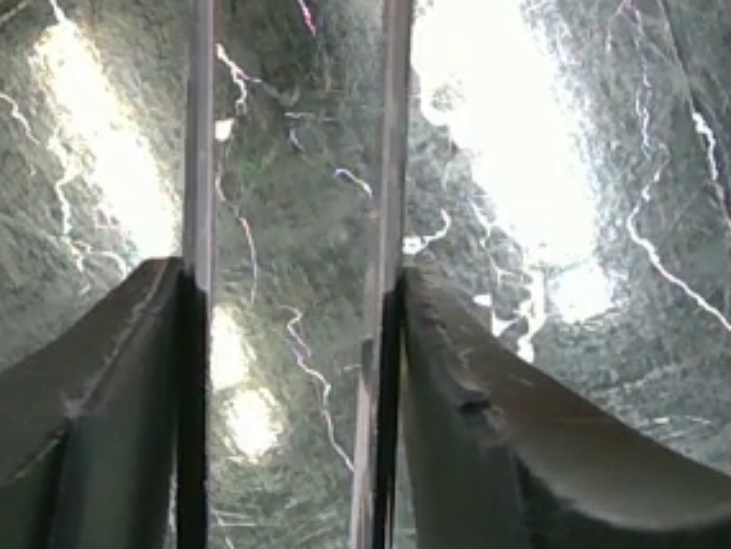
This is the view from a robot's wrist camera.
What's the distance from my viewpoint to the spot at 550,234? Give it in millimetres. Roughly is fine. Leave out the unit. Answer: 266
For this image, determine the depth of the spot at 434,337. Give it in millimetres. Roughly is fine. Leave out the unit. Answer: 118
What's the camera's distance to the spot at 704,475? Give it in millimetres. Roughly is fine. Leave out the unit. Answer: 81
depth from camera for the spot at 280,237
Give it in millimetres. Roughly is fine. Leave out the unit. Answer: 262
